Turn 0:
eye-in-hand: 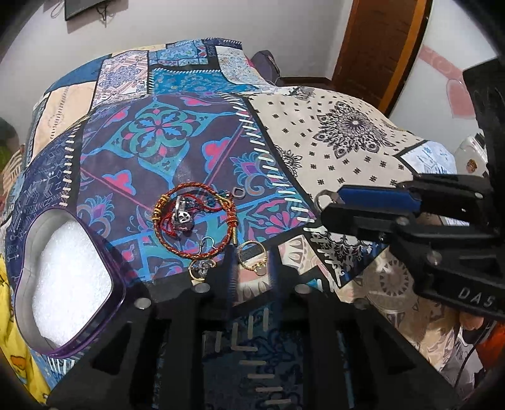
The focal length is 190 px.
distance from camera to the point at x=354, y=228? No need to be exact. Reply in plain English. Measured from the camera, the point at x=354, y=228 is 92 mm away.
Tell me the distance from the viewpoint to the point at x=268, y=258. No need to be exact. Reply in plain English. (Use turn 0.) Seen from the camera, the point at x=268, y=258 lies at a depth of 125 mm.
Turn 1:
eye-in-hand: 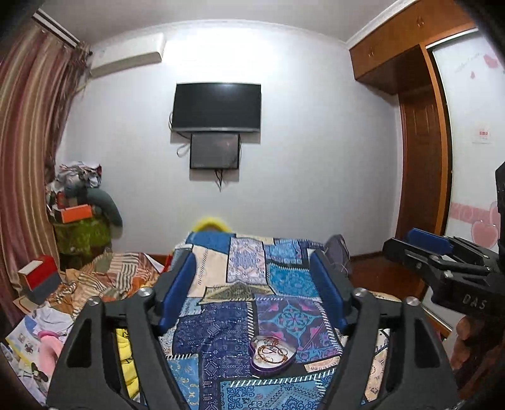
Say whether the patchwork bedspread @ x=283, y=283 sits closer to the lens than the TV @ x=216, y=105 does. Yes
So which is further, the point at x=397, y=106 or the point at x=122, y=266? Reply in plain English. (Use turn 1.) From the camera's viewpoint, the farther of the point at x=397, y=106 and the point at x=122, y=266 is the point at x=397, y=106.
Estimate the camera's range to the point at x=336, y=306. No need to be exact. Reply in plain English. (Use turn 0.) The range from the camera to the point at x=336, y=306 is 65 mm.
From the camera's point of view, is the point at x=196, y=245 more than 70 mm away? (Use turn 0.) Yes
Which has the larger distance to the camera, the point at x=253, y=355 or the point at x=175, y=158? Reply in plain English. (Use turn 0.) Of the two, the point at x=253, y=355 and the point at x=175, y=158, the farther is the point at x=175, y=158.
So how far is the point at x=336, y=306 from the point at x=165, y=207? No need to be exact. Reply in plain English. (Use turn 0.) A straight line from the point at x=336, y=306 to the point at x=165, y=207 would be 128 mm long.
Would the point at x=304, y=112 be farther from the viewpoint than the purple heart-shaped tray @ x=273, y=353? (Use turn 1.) Yes
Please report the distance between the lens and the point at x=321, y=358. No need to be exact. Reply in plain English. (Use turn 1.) The distance from the camera to the point at x=321, y=358 comes out to 307 mm.
